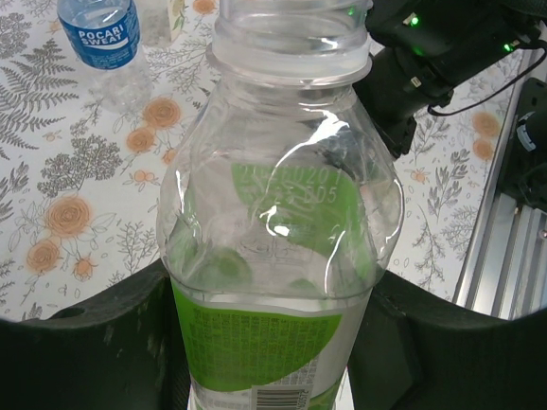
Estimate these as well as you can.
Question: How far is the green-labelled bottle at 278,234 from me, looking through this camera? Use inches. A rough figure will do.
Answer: 3

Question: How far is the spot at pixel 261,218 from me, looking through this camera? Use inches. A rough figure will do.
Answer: 3

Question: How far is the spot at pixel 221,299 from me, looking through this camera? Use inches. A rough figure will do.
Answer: 3

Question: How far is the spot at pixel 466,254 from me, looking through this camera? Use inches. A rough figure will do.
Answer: 16

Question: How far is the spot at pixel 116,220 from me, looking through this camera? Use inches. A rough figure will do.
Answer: 14

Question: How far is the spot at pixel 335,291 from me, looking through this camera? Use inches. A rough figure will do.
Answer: 3

